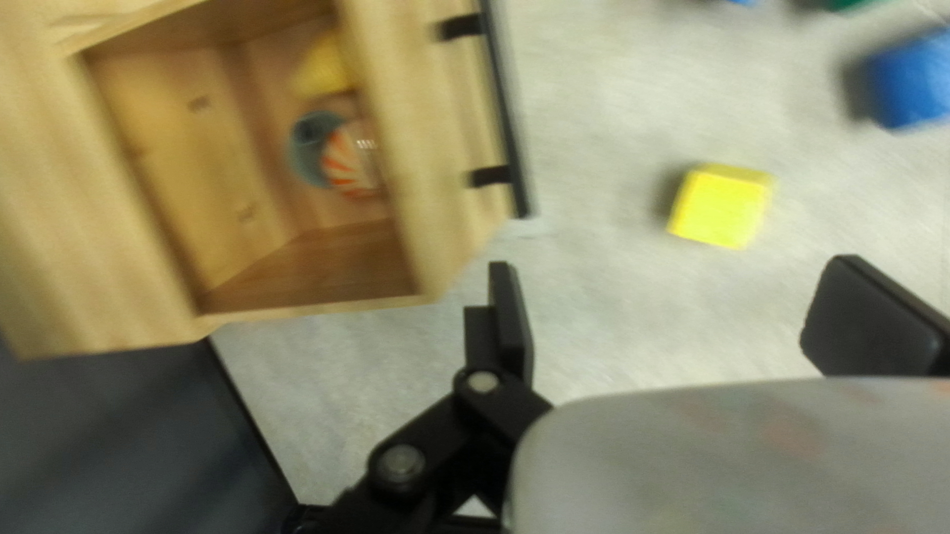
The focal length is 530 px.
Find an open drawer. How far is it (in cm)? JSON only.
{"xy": [421, 148], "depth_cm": 23.5}
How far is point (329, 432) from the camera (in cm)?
56.1
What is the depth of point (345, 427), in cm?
54.8
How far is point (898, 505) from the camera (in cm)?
6.4
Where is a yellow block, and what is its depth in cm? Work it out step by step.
Pixel: (722, 206)
Edge pixels: (711, 244), (729, 165)
Size in pixels = sqrt((729 - 711)^2 + (244 - 165)^2) = 81 px
Actual size ≈ 4.6 cm
Depth = focal length * actual size / size in pixels = 530 * 4.6 / 81 = 30.1 cm
